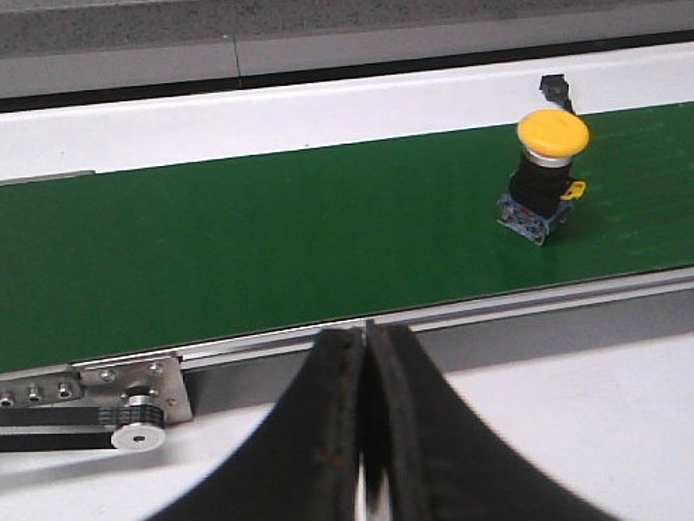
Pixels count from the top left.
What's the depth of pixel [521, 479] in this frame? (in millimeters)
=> ~72 millimeters
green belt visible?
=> yes
